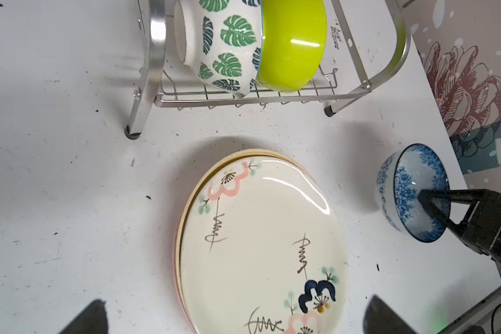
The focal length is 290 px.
1. Describe the move, relative to the hand, that would put the fingertips at the lime green bowl near x=293, y=34.
right 59 mm / up 50 mm / forward 226 mm
2. Along the gripper's forward direction, how far do the fingertips have left to the green-leaf bowl near x=221, y=30?
189 mm
3. Is the chrome dish rack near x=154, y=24 left or right of the robot hand?
left
4. Using the camera on my hand, how far up or down is the green-leaf bowl near x=221, y=30 from where I point?
up 58 mm
5. Lateral offset, tool tip to the green-leaf bowl near x=221, y=30?
left 7 mm
6. Given the wrist camera frame, should the end effector be moved up or down to point directly at the chrome dish rack?
up
